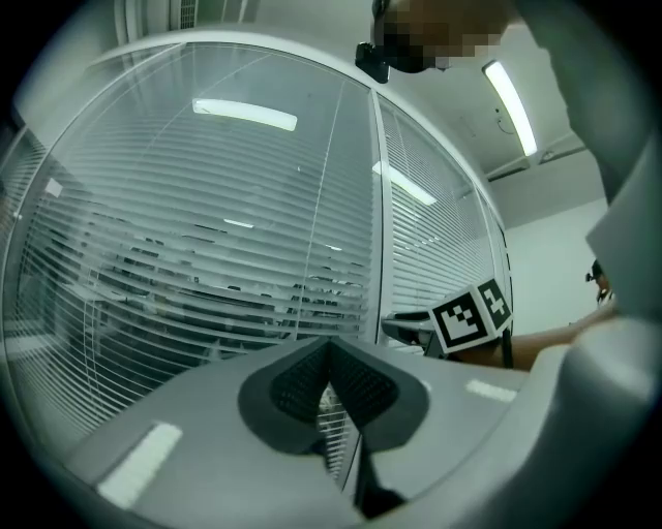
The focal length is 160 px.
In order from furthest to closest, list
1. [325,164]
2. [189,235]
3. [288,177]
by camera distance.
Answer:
[325,164] > [288,177] > [189,235]

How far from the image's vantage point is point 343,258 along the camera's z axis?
0.33m

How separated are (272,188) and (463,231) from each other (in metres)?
0.87

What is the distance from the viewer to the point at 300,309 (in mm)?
269

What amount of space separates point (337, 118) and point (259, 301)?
61.0 cm

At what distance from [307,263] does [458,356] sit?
28.0 centimetres

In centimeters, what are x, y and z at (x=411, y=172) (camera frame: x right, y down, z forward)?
(31.9, -37.1, 53.7)

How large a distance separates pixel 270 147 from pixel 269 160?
1.76 inches

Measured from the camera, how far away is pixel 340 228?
337mm

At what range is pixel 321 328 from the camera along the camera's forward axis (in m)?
0.28

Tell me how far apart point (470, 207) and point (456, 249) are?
0.54 meters

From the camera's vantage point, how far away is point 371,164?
43.1cm

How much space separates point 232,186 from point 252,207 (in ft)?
0.20

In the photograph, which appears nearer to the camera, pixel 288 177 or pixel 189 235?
pixel 189 235

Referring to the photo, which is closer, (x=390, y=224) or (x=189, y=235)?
(x=189, y=235)

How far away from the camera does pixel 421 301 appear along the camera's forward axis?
1.331ft

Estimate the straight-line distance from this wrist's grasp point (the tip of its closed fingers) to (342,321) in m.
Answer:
0.20

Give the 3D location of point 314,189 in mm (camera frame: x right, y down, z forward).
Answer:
(-38, -167, 329)

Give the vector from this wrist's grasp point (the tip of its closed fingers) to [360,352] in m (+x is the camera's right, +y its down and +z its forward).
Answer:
(0.008, -0.004, -0.031)

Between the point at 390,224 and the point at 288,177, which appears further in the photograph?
the point at 390,224

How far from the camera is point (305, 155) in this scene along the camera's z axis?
33.6 cm

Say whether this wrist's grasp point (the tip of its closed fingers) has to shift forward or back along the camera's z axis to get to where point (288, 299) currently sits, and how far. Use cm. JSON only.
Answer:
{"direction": "forward", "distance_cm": 15.3}

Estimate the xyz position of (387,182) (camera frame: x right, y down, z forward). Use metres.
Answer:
(0.160, -0.236, 0.408)

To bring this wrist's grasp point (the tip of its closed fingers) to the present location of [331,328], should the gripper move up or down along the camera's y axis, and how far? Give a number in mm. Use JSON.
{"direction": "down", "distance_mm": 70}

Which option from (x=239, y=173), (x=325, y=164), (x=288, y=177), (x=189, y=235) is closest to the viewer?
(x=189, y=235)

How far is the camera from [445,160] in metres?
0.80

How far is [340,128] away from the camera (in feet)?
1.36
